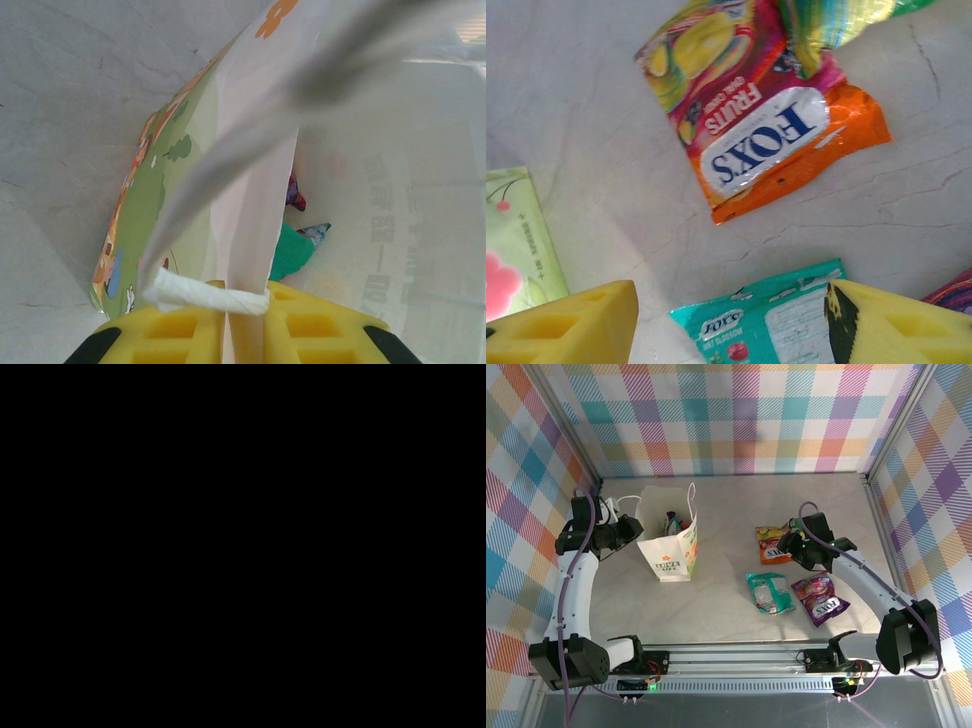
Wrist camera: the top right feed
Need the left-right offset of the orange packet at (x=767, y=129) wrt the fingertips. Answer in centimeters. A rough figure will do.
2 cm right
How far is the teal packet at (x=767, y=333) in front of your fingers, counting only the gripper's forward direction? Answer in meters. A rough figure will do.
0.06 m
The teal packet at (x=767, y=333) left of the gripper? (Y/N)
N
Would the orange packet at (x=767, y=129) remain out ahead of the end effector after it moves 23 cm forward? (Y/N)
N
